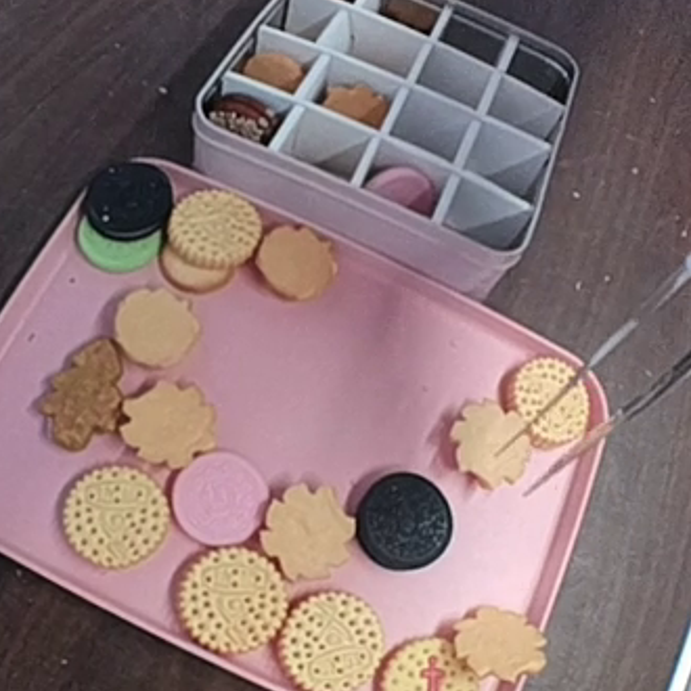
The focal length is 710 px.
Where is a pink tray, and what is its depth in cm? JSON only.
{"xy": [338, 390], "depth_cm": 34.6}
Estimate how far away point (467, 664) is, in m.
0.29
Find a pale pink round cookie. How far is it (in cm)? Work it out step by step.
Location: (223, 495)
Edges: (186, 466), (252, 533)
Size in pixels = √((252 - 186)² + (533 - 466)²) = 94 px
Physical size ≈ 4.3 cm
Distance = focal length · physical size / size in pixels = 710 · 4.3 / 94 = 32.5 cm
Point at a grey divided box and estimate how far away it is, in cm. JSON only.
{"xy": [478, 93], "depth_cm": 36.9}
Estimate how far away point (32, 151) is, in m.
0.38
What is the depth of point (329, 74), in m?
0.36
